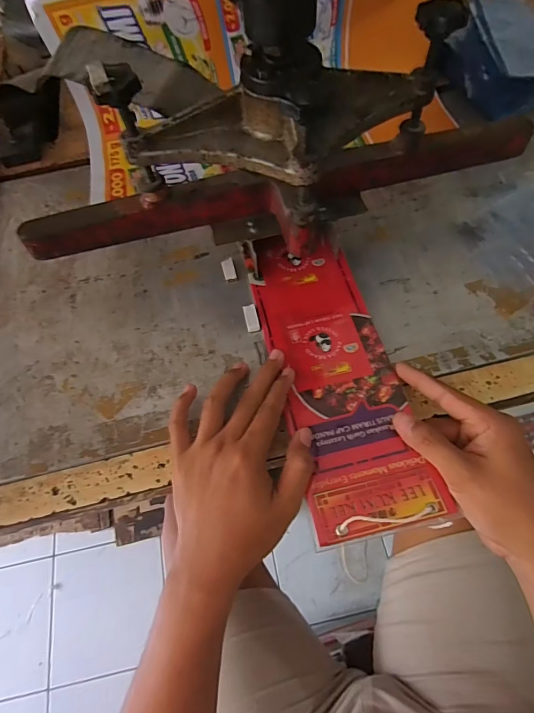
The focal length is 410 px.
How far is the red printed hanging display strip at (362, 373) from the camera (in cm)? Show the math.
Edge pixels: (275, 236), (356, 541)
True size ≈ 28.7 cm
Size in pixels = √((356 - 275)² + (541 - 236)²) = 316 px
Depth = focal length × true size / size in pixels = 410 × 28.7 / 316 = 37.2 cm
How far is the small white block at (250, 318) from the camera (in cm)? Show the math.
Edge pixels: (248, 305), (255, 333)
True size ≈ 2.8 cm
Size in pixels = √((255 - 248)² + (333 - 305)²) = 29 px
Depth = focal length × true size / size in pixels = 410 × 2.8 / 29 = 39.6 cm
